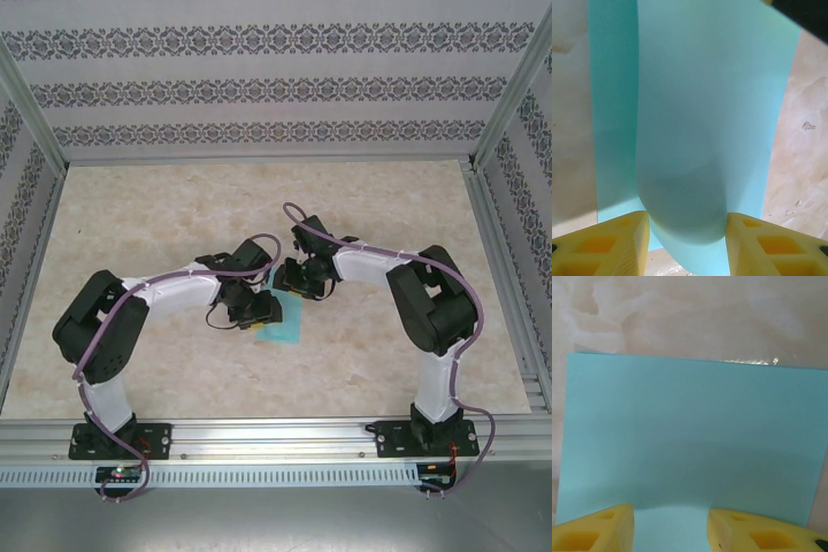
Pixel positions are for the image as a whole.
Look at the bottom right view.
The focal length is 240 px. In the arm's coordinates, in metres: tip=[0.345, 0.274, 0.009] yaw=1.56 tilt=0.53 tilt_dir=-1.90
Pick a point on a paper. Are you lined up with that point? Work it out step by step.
Paper: at (698, 434)
Going straight down, the gripper lands at: (680, 509)
Error right in the picture: about 0.008 m
Error up in the picture: about 0.033 m
Picture right, in the arm's axes = (cos(yaw), sin(yaw)) = (cos(1.56), sin(1.56)) = (0.011, 1.000)
Picture up, in the arm's axes = (-sin(yaw), cos(yaw)) = (-1.000, 0.011)
Move = error right * picture right + error up * picture up = 0.008 * (0.011, 1.000) + 0.033 * (-1.000, 0.011) = (-0.033, 0.008) m
Goal = tip + move = (0.345, 0.274) + (-0.033, 0.008) = (0.312, 0.282) m
Length of the move = sqrt((-0.033)^2 + 0.008^2) = 0.034 m
Lined up (within 0.02 m)? 0.034 >= 0.02, so no
